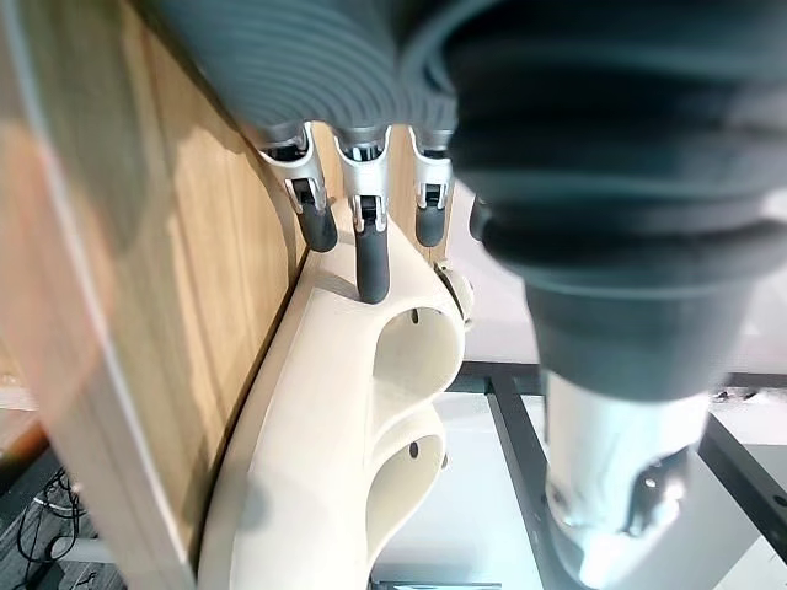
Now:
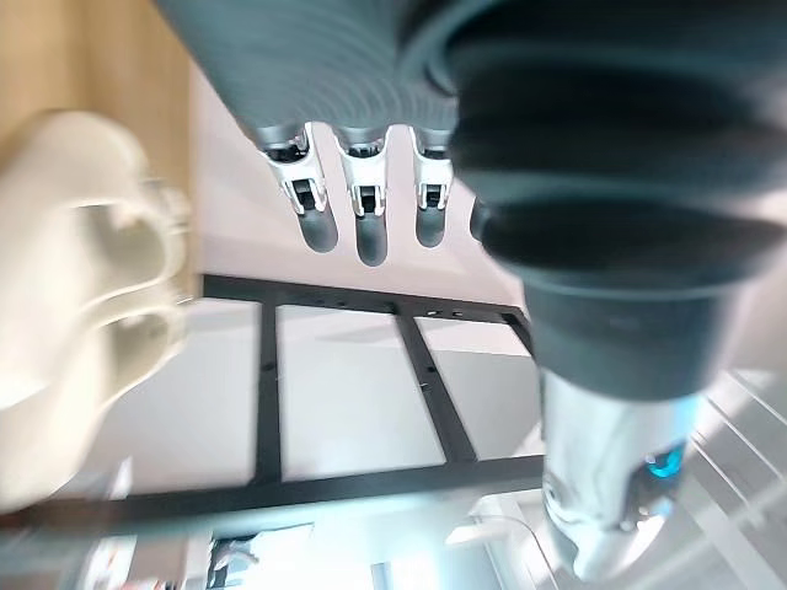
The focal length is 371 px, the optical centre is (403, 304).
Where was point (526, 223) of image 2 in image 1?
on the gripper
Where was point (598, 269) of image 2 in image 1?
on the gripper
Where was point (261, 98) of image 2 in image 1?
on the gripper
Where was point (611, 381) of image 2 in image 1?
on the gripper
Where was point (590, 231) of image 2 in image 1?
on the gripper
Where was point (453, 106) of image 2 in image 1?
on the gripper
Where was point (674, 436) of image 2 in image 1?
on the gripper
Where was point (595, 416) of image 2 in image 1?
on the gripper
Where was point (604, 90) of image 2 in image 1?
on the gripper
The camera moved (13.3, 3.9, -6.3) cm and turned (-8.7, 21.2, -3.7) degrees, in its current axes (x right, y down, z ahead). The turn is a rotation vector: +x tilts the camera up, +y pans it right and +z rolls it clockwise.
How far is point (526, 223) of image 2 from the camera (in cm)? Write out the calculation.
Match in image 1: it moves with the camera, so can't triangulate
Depth by eye ≈ 6.0 cm
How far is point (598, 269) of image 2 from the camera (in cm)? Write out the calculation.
Match in image 1: it moves with the camera, so can't triangulate
Depth by eye ≈ 5.5 cm
